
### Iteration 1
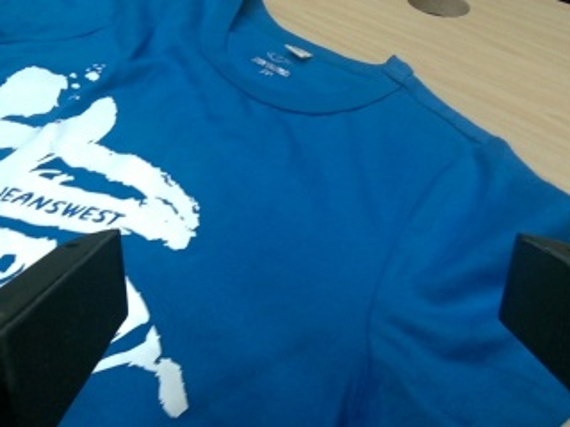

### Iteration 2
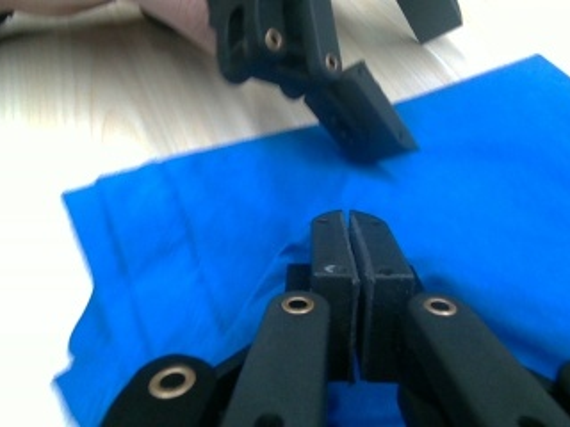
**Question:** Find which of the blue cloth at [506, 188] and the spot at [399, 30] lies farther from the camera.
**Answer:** spot at [399, 30]

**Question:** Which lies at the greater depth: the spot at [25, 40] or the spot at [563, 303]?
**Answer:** spot at [25, 40]

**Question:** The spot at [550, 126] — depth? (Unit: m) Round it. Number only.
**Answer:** 0.15

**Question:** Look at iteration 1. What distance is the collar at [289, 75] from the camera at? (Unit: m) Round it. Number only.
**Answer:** 0.23

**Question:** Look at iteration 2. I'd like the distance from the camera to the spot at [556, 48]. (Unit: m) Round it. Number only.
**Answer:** 0.20

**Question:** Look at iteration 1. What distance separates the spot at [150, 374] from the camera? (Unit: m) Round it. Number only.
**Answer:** 0.12

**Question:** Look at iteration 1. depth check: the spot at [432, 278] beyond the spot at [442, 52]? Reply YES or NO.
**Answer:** NO

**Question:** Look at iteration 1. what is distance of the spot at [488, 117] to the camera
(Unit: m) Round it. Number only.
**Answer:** 0.22

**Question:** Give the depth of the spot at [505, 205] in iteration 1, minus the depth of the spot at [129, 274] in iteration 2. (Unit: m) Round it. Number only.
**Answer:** 0.04

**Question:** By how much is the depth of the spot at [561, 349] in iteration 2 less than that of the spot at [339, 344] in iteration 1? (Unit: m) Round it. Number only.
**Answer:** 0.04

